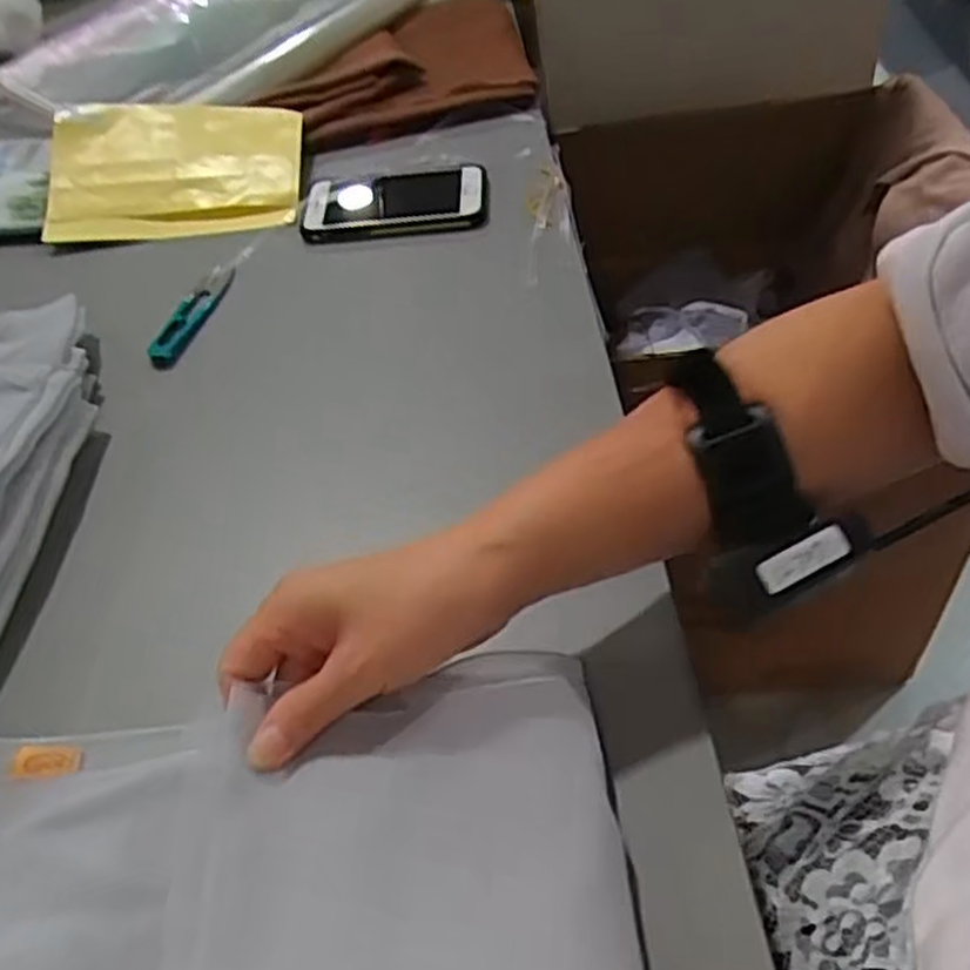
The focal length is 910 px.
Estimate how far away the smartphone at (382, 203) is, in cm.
70.1
